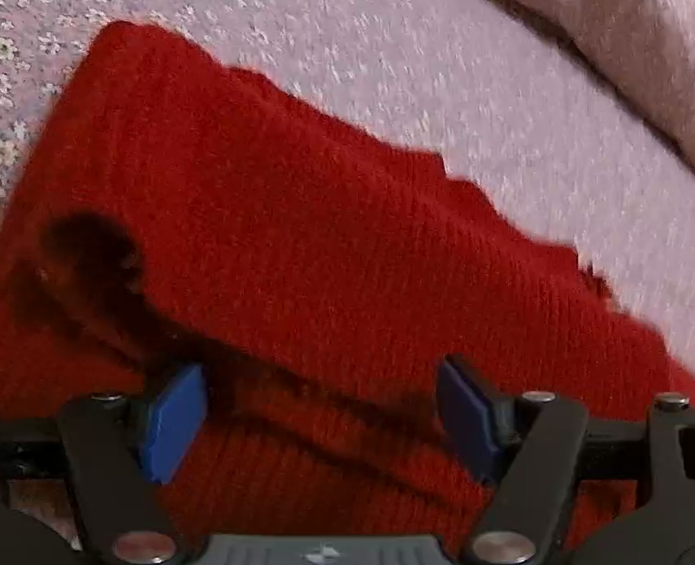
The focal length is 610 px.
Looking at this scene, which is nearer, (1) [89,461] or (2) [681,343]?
(1) [89,461]

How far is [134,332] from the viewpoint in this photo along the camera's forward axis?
0.471 ft

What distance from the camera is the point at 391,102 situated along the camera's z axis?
361 millimetres

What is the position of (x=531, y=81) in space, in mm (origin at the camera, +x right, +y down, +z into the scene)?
(171, -182, 522)

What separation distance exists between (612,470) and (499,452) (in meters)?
0.02

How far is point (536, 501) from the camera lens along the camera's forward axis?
7.3 centimetres

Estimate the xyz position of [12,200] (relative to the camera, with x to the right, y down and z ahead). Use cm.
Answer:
(-10.5, -2.4, 17.0)

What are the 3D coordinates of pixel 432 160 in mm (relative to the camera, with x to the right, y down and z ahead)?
(46, -66, 324)

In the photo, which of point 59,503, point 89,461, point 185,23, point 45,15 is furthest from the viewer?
point 185,23

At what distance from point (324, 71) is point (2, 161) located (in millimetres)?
204

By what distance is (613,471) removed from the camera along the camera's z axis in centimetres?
9.8

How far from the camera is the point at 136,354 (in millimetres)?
142

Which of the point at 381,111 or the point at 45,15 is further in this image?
the point at 381,111

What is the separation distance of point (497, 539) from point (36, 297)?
122 mm

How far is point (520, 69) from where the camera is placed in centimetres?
52.1

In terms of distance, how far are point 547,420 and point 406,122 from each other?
0.29 meters

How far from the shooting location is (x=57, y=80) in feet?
0.71

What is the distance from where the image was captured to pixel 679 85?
61.8cm

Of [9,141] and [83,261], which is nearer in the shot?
[83,261]

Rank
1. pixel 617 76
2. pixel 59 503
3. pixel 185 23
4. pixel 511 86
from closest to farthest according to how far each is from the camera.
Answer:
pixel 59 503 < pixel 185 23 < pixel 511 86 < pixel 617 76

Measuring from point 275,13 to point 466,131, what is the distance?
0.15 m

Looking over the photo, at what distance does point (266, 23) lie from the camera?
0.33m

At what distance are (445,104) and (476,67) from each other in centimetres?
8.8
